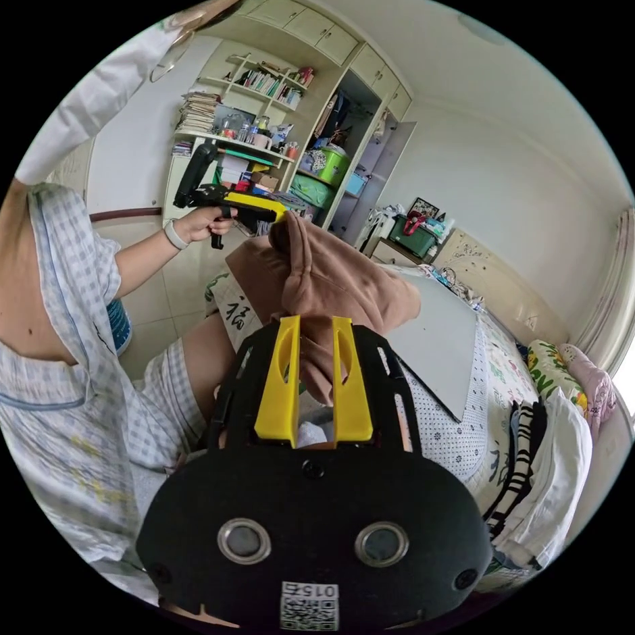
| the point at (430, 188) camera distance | 183.3cm |
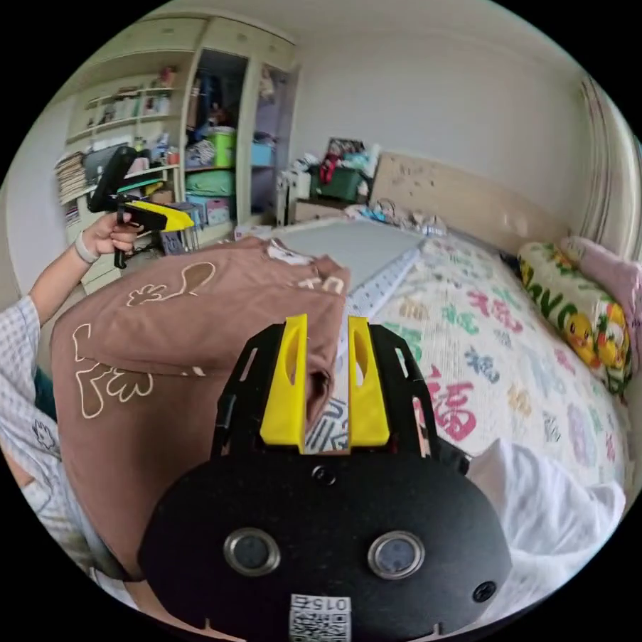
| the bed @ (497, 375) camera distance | 29.3cm |
